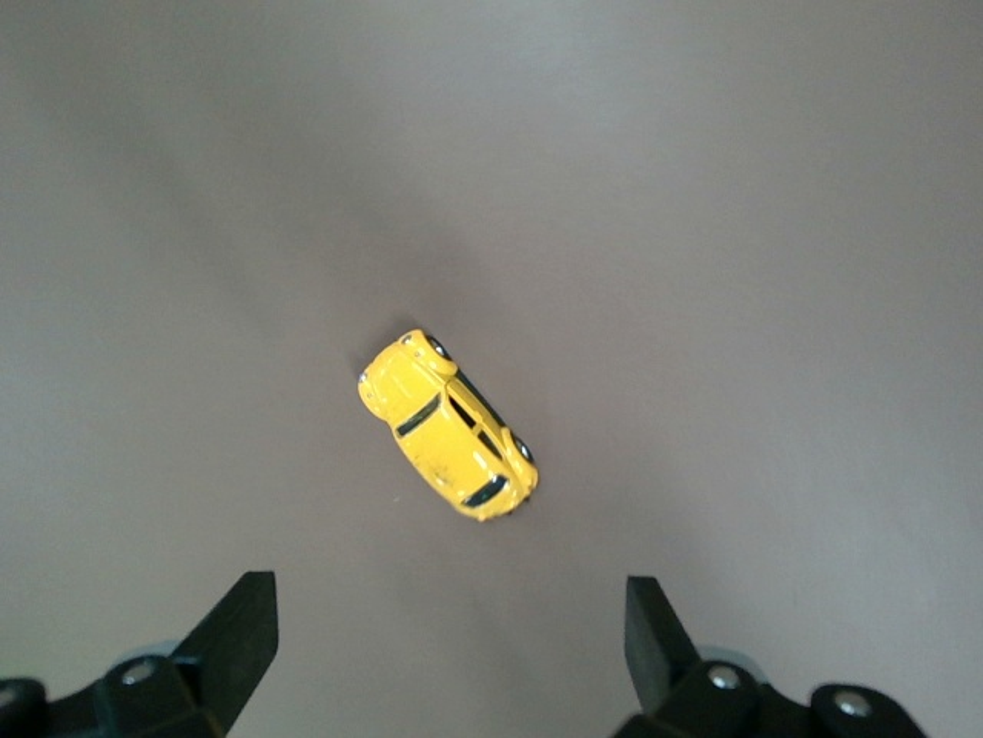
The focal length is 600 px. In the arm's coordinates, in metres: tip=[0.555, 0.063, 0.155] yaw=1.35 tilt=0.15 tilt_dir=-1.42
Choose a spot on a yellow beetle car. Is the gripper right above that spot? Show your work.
Yellow beetle car: at (449, 431)
Where the gripper would land: (510, 442)
Offset right in the picture ≈ -0.028 m
Offset up in the picture ≈ 0.009 m
Picture right, in the arm's axes = (cos(yaw), sin(yaw)) = (cos(1.35), sin(1.35)) = (0.219, 0.976)
Picture up, in the arm's axes = (-sin(yaw), cos(yaw)) = (-0.976, 0.219)
Move = offset right · picture right + offset up · picture up = -0.028 · (0.219, 0.976) + 0.009 · (-0.976, 0.219) = (-0.015, -0.025) m
New position = tip + move = (0.555, 0.063) + (-0.015, -0.025) = (0.540, 0.038) m
Distance to move = √((-0.015)² + (-0.025)²) = 0.029 m
Lined up (within 0.02 m)? 0.029 ≥ 0.02, so no
